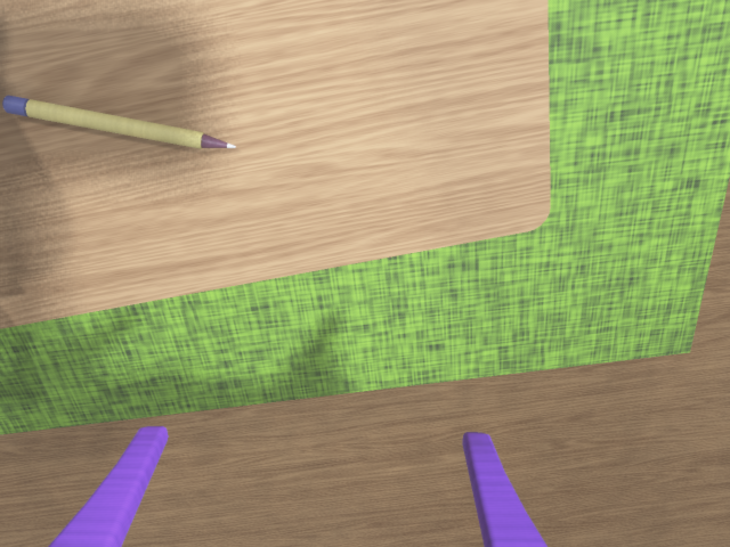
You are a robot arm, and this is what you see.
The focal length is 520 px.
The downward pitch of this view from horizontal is 63°.
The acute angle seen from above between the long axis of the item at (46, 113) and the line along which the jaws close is 10°.
